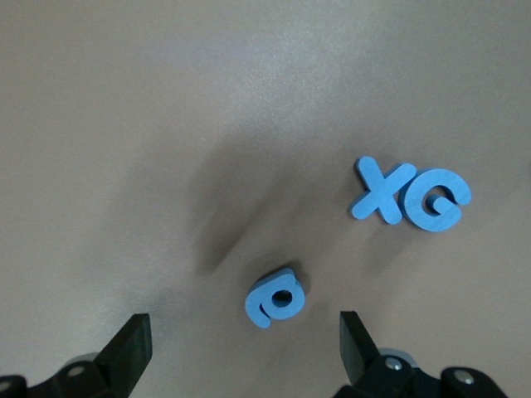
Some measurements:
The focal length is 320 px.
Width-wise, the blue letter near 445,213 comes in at 0.03 metres.
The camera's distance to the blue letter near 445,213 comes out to 0.16 metres.
